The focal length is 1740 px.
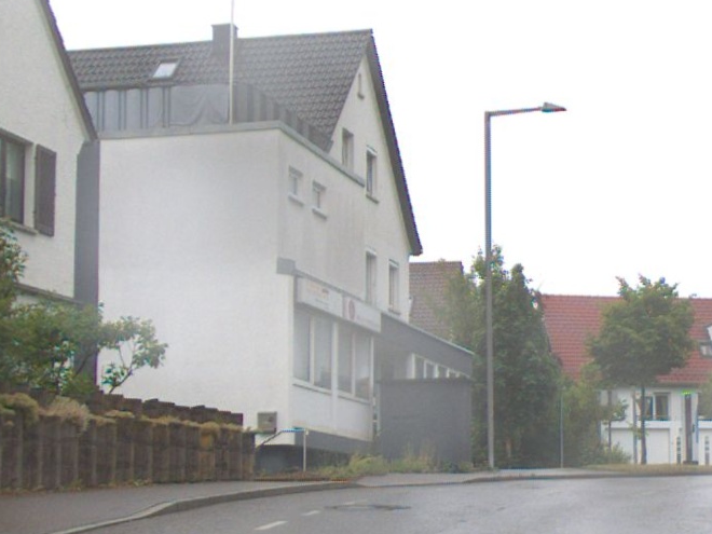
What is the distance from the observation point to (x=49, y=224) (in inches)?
1119

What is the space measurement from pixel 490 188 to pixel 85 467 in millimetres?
20390

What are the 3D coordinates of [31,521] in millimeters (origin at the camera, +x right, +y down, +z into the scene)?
(-2992, 2269, 16774)

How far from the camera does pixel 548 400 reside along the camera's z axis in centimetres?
6139

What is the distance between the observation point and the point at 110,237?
124 feet

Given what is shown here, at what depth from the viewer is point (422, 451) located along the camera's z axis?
40.4 meters

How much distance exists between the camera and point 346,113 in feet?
150

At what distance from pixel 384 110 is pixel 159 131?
38.7 ft

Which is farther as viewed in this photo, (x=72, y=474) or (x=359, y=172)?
(x=359, y=172)

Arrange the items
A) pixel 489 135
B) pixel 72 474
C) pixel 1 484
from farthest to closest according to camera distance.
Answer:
pixel 489 135 > pixel 72 474 > pixel 1 484

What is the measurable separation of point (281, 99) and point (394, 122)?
4.44 meters

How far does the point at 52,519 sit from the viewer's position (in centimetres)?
1673

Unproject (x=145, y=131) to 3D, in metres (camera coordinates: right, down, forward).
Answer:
(-4.35, -2.70, 37.90)

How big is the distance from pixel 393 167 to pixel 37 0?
71.3 ft

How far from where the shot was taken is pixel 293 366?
1427 inches

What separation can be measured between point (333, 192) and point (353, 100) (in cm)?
690

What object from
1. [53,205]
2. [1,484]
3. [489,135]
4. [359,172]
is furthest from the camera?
[359,172]

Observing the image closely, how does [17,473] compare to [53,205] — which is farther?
[53,205]

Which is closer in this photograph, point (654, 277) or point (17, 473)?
point (17, 473)

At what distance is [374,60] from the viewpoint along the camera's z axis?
156ft

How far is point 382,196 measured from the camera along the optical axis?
159 ft

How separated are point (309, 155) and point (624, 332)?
31.3 feet

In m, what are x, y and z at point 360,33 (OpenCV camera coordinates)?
(0.18, -5.88, 47.23)
